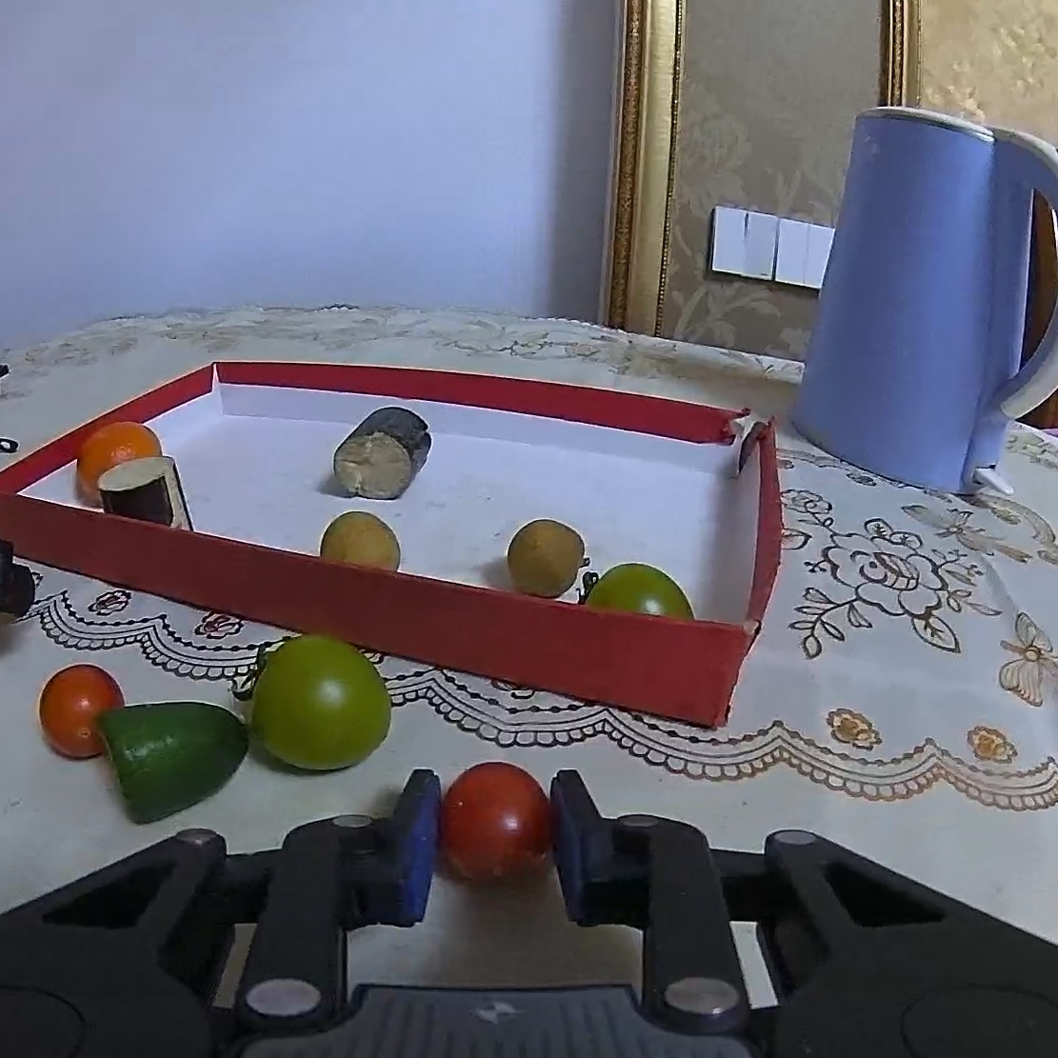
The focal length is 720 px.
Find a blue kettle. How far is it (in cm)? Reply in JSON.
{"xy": [931, 306], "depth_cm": 31.5}
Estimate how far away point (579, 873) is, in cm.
9.7
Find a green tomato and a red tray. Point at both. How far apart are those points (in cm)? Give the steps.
Green tomato: pixel (641, 588), depth ~ 19.5 cm
Red tray: pixel (408, 601), depth ~ 20.0 cm
Difference across the image ~ 6.5 cm
Depth difference = 20.0 - 19.5 = 0.5 cm
Straight-line distance = sqrt(difference across the image**2 + depth difference**2) = sqrt(6.5**2 + 0.5**2) = 6.5 cm
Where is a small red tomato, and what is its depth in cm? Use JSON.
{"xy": [79, 708], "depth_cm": 16.8}
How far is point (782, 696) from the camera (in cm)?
20.8
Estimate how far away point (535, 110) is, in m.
0.783
